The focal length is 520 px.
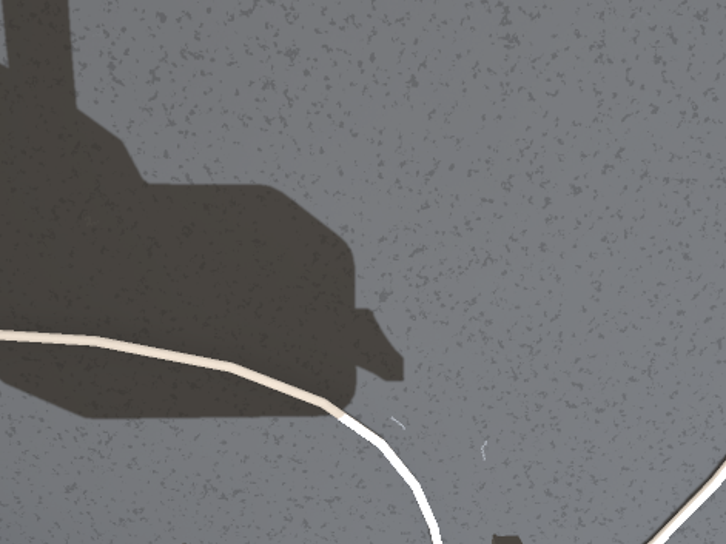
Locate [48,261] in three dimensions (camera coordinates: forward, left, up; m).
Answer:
(0.160, 0.096, 0.003)

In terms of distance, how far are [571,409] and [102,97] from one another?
177 millimetres

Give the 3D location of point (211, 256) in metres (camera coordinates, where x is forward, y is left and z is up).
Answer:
(0.161, 0.047, 0.005)

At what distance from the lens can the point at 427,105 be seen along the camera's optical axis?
0.500ft

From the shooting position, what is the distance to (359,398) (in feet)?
0.58

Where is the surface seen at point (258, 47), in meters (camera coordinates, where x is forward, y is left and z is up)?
(0.147, 0.029, 0.063)

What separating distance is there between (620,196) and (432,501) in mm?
121

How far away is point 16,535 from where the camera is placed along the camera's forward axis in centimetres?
18.4

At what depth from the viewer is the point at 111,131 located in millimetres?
151

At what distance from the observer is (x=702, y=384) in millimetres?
179

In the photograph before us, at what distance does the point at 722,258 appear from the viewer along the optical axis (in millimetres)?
168

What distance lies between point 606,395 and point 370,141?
0.12 metres

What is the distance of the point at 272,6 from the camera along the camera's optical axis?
0.473 ft

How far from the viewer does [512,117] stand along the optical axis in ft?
0.51

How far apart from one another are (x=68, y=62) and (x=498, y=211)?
0.13 m

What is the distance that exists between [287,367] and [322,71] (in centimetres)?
9.2

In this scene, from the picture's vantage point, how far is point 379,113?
15.2 cm

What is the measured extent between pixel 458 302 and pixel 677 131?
0.271 ft
